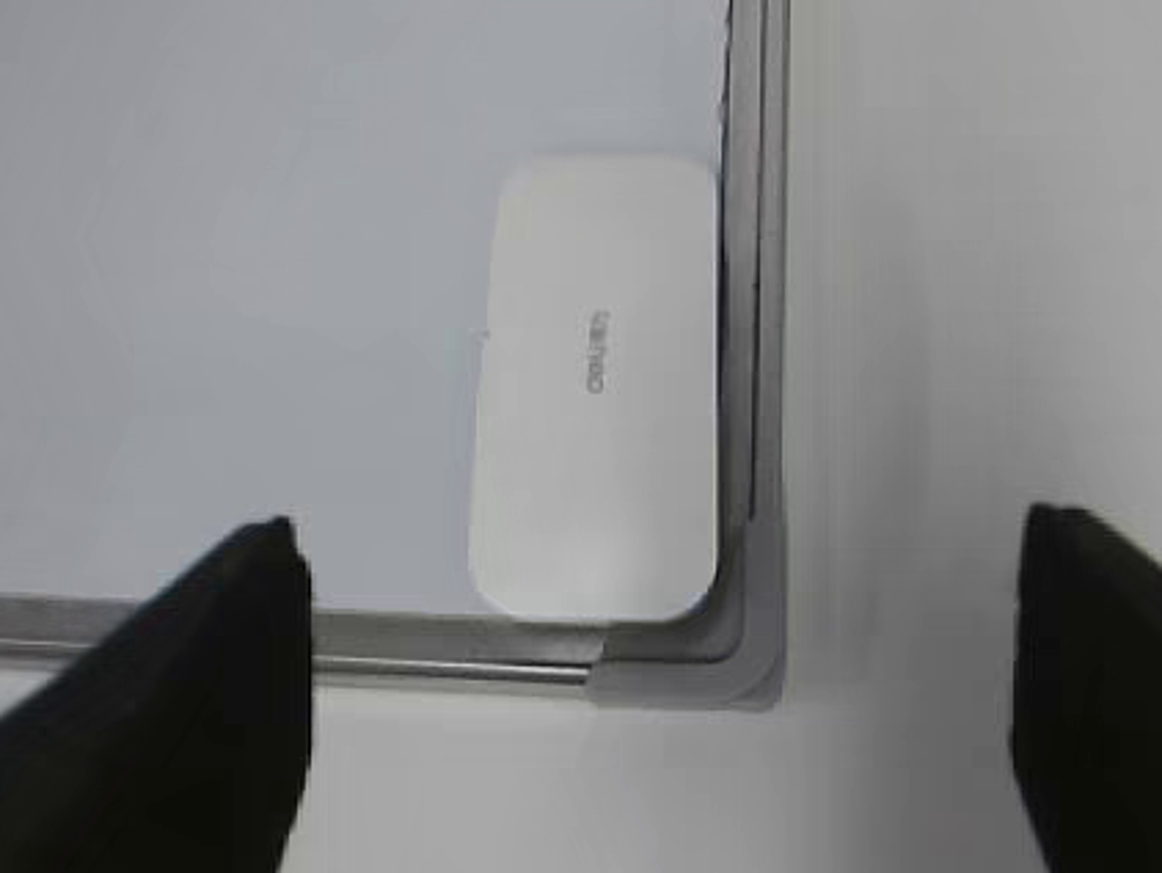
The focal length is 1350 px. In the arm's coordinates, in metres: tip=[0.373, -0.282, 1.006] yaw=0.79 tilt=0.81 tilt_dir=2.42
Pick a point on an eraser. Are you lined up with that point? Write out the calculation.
Eraser: pixel (596, 389)
Where the gripper would land if lowered vertically: (698, 766)
Gap right in the image: about -0.023 m
Gap up in the image: about 0.087 m
Image right, in the arm's axes = (cos(yaw), sin(yaw)) = (cos(0.79), sin(0.79)) = (0.704, 0.710)
Image up, in the arm's axes = (-sin(yaw), cos(yaw)) = (-0.710, 0.704)
Move = gap right * image right + gap up * image up = -0.023 * (0.704, 0.710) + 0.087 * (-0.710, 0.704) = (-0.078, 0.045) m
New position = tip + move = (0.373, -0.282) + (-0.078, 0.045) = (0.295, -0.237) m
Distance to move = sqrt((-0.078)^2 + 0.045^2) = 0.090 m
Lined up (within 0.02 m)? 0.090 >= 0.02, so no
